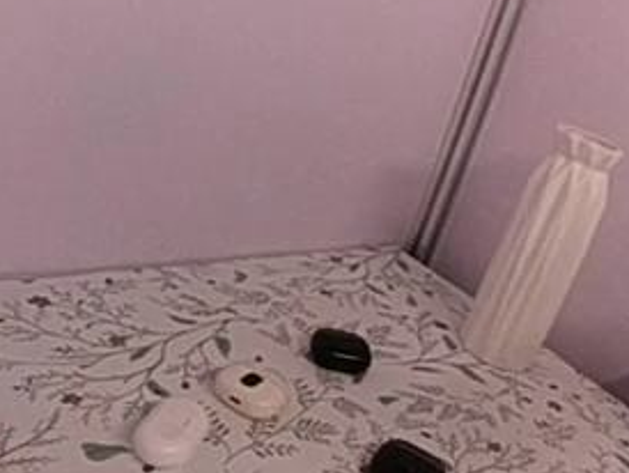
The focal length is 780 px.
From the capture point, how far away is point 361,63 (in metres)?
0.794

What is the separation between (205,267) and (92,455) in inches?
12.38

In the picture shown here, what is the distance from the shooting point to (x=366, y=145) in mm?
863

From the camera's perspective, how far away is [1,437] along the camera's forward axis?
1.487ft

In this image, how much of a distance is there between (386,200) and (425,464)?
45.4 cm

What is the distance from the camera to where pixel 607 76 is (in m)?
0.833

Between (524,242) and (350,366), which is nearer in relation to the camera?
(350,366)

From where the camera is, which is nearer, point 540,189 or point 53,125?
point 53,125

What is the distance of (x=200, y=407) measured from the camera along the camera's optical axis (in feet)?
1.687

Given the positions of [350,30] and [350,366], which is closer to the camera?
[350,366]

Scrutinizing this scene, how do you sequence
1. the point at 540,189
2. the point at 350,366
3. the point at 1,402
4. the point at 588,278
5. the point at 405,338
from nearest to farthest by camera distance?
the point at 1,402 < the point at 350,366 < the point at 540,189 < the point at 405,338 < the point at 588,278

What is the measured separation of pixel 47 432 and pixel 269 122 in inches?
15.07

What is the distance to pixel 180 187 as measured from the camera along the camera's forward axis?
710 mm

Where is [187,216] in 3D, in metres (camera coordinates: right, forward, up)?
(-0.121, 0.736, 0.019)

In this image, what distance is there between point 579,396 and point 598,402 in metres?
0.024

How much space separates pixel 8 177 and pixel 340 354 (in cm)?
31.0

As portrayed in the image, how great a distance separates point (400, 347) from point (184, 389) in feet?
0.796

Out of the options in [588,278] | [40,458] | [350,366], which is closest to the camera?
[40,458]

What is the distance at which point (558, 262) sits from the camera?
714mm

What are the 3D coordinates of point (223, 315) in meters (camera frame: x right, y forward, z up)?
(-0.080, 0.690, -0.070)

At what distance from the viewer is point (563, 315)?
88.8cm

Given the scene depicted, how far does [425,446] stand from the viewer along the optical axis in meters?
0.597

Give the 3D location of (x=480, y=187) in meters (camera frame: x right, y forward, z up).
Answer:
(0.208, 0.963, 0.061)
